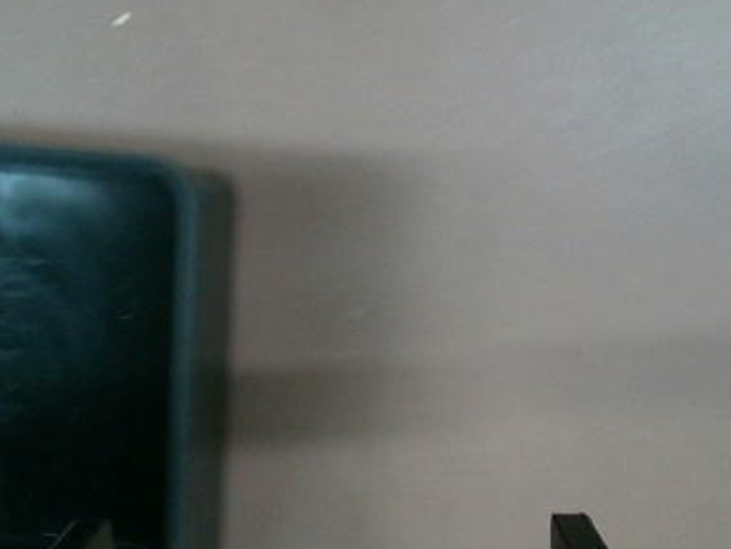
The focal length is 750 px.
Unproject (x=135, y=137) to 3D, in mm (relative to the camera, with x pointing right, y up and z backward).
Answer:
(-90, 54, -293)

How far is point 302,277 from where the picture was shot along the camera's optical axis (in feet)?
0.99

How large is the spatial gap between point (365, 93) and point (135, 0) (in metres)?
0.10

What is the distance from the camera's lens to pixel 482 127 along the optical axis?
288 mm

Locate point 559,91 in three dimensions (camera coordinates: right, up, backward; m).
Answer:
(0.075, 0.071, -0.285)

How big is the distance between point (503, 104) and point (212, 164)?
0.12 m

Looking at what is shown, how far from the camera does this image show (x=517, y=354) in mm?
304

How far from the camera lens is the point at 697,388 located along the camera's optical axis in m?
0.30

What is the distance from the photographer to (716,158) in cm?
28.7

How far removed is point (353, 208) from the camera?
0.30m

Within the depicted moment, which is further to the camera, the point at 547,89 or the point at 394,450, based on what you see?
the point at 394,450

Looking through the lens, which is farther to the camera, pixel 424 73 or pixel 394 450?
pixel 394 450

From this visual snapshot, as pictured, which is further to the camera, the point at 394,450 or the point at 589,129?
the point at 394,450

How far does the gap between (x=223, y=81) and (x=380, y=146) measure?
6.6cm

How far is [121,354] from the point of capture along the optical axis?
0.964ft

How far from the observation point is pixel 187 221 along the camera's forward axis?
0.20m

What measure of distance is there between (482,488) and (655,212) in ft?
0.44

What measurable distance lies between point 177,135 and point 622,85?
0.17 m

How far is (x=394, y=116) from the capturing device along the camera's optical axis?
289 millimetres

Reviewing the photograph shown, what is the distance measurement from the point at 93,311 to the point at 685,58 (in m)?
0.25

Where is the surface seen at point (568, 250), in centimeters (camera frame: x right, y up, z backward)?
(8.2, 1.0, -29.6)
